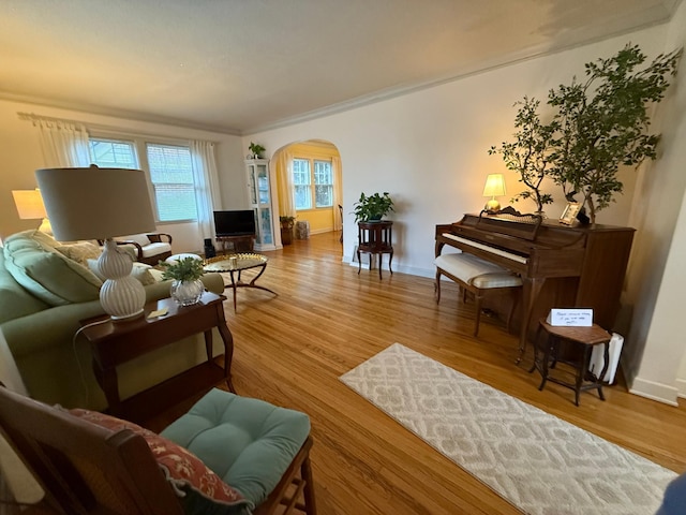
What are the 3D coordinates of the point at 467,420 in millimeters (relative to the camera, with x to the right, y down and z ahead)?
(704, 916, 1553)

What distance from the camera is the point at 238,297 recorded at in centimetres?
344

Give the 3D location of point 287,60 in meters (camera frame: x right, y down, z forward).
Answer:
(-0.59, -2.11, 2.95)

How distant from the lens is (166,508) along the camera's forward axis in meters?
0.50

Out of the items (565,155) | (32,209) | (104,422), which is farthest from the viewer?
(32,209)

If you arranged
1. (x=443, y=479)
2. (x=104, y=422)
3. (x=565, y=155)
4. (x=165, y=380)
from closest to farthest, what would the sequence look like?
(x=104, y=422) → (x=443, y=479) → (x=165, y=380) → (x=565, y=155)

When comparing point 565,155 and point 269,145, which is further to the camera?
point 269,145

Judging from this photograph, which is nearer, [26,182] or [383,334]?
[383,334]

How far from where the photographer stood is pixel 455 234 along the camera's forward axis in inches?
122

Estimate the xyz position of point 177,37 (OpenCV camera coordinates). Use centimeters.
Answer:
(-148, -197, 246)

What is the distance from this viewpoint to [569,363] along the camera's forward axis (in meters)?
1.83

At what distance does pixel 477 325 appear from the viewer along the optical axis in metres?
2.35

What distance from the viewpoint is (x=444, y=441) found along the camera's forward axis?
1.42m

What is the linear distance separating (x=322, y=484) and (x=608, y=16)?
13.1 feet

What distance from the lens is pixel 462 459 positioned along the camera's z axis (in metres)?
1.33

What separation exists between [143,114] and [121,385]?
4.94 metres

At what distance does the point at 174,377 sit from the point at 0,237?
13.6ft

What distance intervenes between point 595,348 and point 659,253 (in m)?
0.69

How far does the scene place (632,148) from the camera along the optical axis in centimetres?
211

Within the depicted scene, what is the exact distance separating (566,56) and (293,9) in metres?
2.62

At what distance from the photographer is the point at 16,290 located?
4.69 ft

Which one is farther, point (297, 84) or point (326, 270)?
point (326, 270)

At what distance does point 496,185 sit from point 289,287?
2791mm
